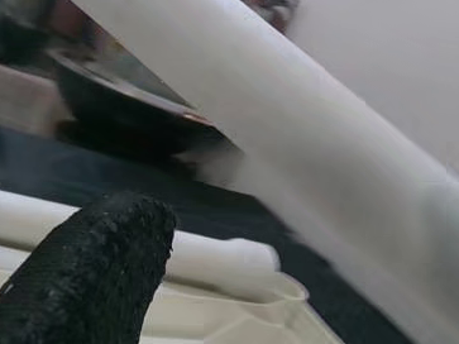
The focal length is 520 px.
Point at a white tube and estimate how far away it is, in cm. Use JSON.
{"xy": [373, 190], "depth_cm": 11.2}
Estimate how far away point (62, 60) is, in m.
0.90
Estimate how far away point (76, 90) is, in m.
0.88
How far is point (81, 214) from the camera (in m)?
0.08
